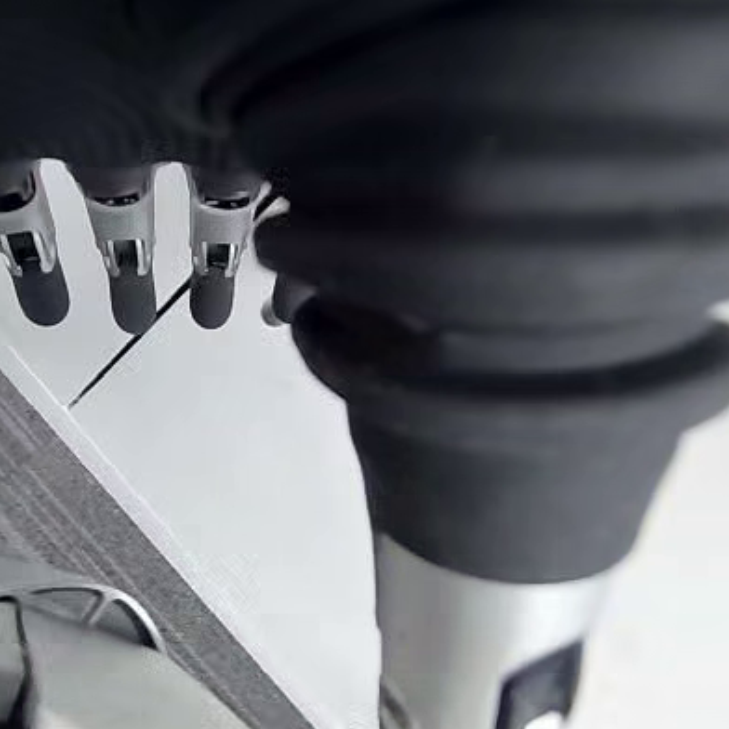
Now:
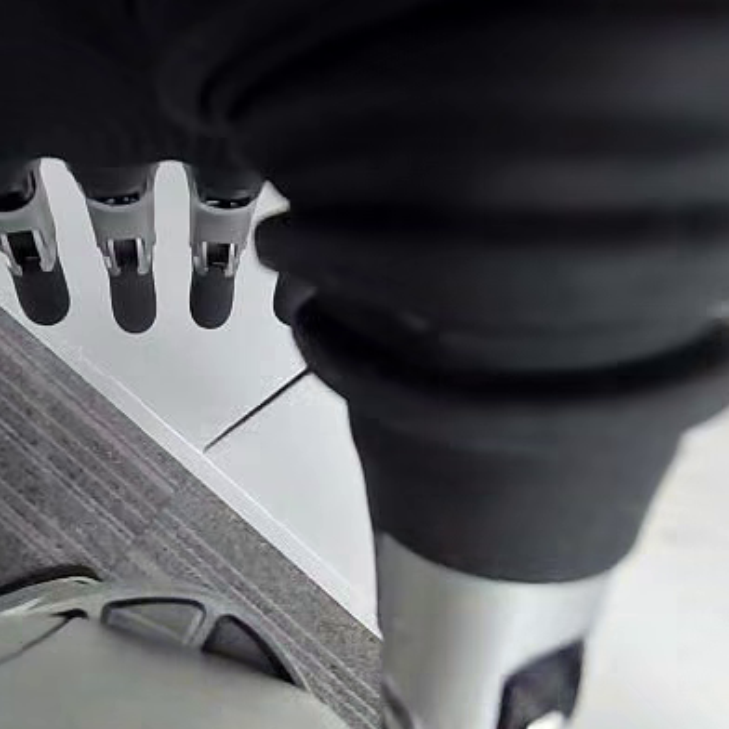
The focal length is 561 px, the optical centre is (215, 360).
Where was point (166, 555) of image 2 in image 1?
[18, 510]
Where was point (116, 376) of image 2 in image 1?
out of view
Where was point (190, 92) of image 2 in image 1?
on the gripper
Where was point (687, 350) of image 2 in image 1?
on the gripper
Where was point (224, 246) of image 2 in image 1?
on the gripper
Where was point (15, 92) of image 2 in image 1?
on the gripper
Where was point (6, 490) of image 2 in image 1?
out of view
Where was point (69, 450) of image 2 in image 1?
out of view
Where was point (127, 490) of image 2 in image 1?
out of view
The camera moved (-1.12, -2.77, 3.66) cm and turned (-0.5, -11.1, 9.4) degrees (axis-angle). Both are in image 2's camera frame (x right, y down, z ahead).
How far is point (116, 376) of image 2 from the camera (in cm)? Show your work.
Same point in image 1: out of view, so can't triangulate
Depth by eye ≈ 53.7 cm
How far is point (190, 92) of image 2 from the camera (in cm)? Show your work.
Same point in image 1: it moves with the camera, so can't triangulate
Depth by eye ≈ 6.7 cm
